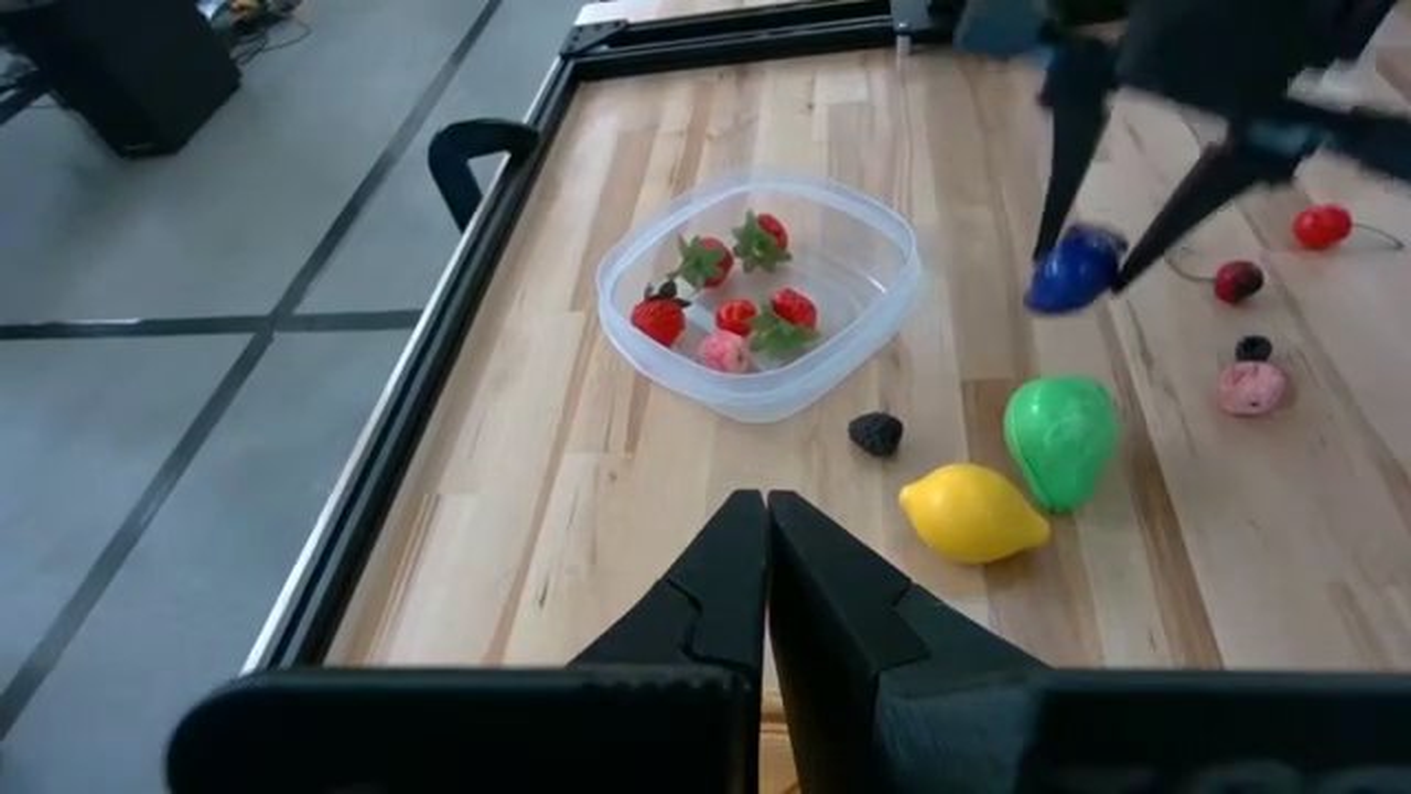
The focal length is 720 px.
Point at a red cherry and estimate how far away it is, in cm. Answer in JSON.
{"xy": [1237, 276], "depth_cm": 39.7}
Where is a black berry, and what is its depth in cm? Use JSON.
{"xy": [874, 431], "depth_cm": 37.5}
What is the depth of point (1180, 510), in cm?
33.4
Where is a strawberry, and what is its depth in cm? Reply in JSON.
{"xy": [737, 309], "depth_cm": 45.4}
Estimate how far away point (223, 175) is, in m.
2.904
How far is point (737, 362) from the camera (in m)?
0.431
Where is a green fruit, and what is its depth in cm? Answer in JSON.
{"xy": [1061, 415], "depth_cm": 31.8}
